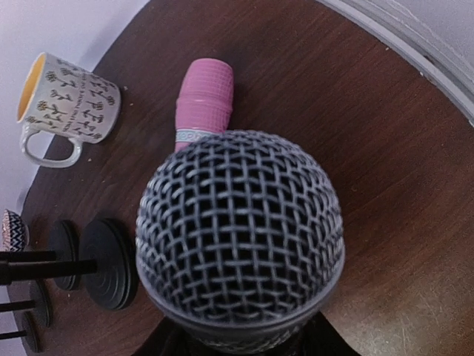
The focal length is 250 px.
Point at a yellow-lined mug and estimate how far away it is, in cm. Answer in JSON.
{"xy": [67, 101], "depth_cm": 21.8}
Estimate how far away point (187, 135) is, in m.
0.182
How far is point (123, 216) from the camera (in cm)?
26.0
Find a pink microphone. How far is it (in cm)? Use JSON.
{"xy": [206, 93], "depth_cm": 18.0}
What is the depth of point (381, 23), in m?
0.167
